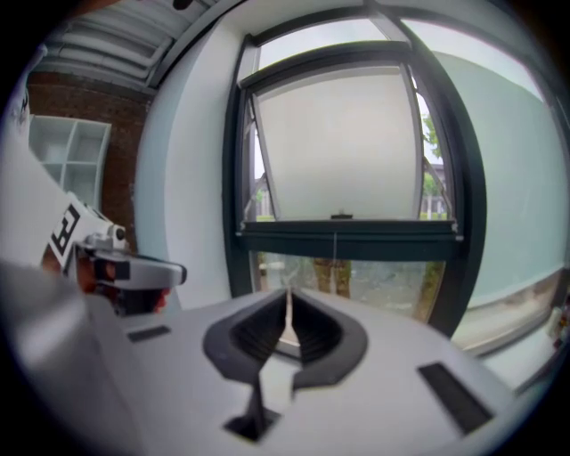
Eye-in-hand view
Tell me the distance from the camera to pixel x=401, y=218. Give it in inches.

~22.8 inches

what is distance of pixel x=226, y=229 to the camera
Give it in inches.

~22.2 inches

what is distance of the pale covering at x=337, y=147 to the camera
Give it in inches.

~22.9 inches

